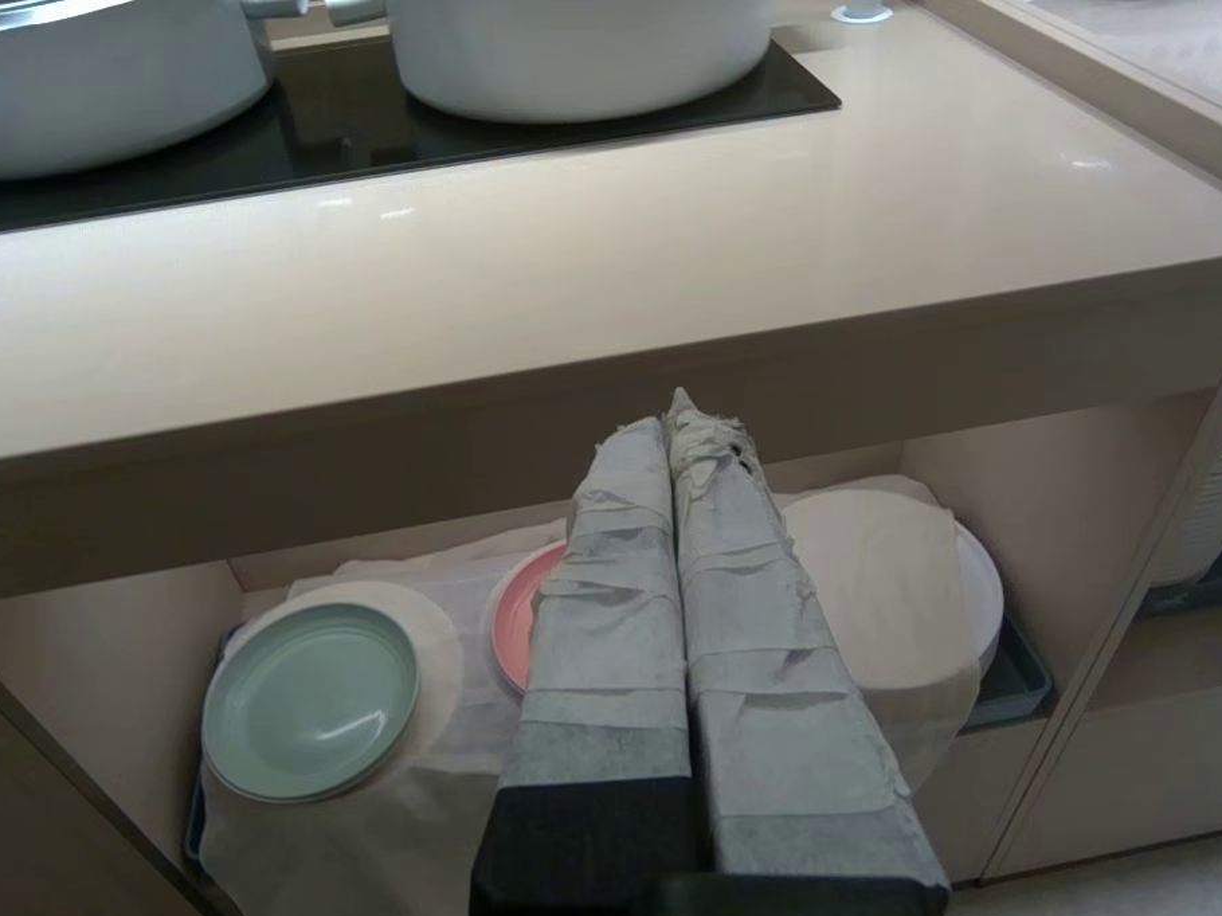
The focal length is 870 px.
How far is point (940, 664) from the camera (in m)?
0.749
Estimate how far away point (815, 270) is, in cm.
46.0
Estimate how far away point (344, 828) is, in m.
0.707
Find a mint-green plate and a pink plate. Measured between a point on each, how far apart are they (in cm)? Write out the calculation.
Mint-green plate: pixel (316, 689), depth ≈ 76.4 cm
Pink plate: pixel (506, 642), depth ≈ 77.2 cm
Difference across the image ≈ 17.4 cm
Depth difference = 77.2 - 76.4 = 0.8 cm
Total distance = sqrt(difference across the image^2 + depth difference^2) = sqrt(17.4^2 + 0.8^2) = 17.4 cm
